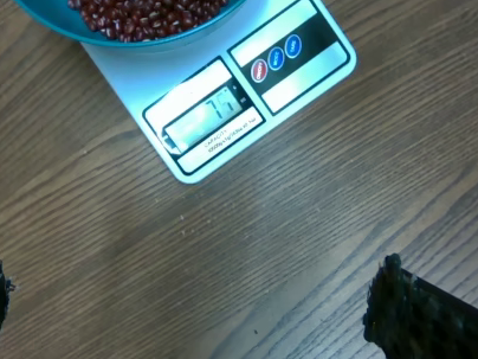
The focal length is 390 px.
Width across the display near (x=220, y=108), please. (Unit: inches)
Just about 0.8 inches.
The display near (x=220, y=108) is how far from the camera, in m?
The depth is 0.267 metres.
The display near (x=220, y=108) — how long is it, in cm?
My estimate is 5.2 centimetres.
